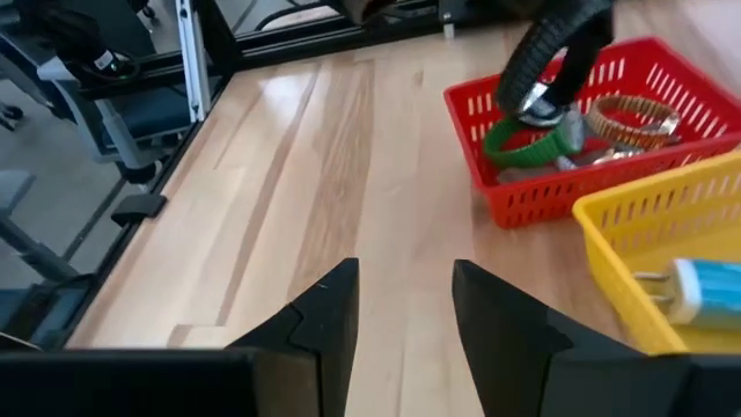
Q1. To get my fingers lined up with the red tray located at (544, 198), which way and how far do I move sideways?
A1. 9.7 cm right

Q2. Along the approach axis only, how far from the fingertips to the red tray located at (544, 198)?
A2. 12.4 cm

